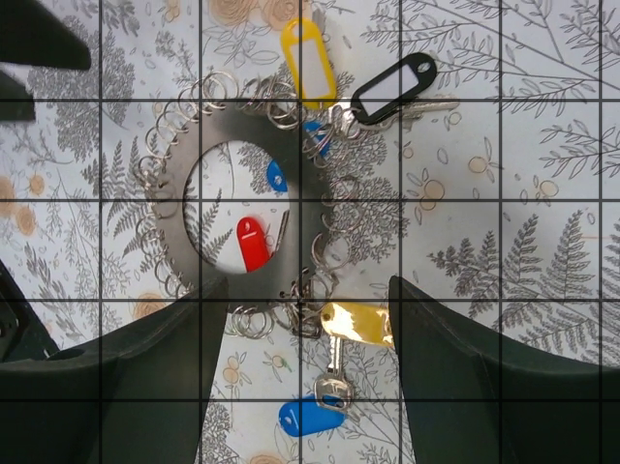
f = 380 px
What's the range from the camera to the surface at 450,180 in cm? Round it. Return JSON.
{"value_cm": 20}
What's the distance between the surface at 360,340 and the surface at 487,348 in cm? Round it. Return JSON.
{"value_cm": 15}
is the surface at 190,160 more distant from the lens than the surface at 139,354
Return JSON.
{"value": true}
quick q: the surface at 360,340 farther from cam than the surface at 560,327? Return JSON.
{"value": true}
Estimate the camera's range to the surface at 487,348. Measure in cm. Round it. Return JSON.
{"value_cm": 8}
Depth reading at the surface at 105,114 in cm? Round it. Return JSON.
{"value_cm": 30}
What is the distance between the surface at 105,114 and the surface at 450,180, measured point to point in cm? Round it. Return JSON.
{"value_cm": 26}
